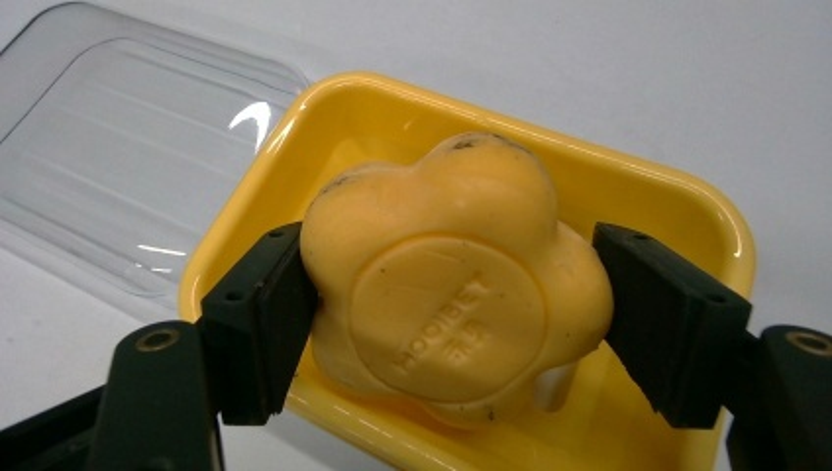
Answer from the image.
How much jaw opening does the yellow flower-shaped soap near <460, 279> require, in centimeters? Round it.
6 cm.
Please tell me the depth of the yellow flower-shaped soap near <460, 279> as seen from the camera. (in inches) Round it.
3 in.
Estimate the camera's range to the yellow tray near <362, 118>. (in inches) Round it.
5 in.
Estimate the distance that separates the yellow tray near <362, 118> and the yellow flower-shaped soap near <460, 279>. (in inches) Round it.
3 in.
